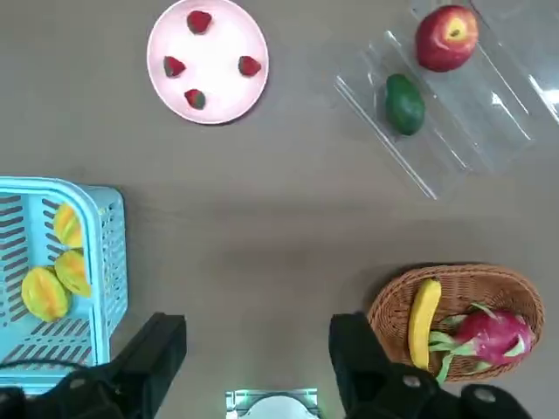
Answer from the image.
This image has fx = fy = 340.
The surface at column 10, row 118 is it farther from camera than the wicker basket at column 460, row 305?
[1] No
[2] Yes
[1]
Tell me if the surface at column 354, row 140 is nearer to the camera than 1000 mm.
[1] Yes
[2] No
[1]
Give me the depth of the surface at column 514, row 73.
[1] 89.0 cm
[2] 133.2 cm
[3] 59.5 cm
[3]
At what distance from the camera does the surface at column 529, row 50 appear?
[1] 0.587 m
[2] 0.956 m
[1]
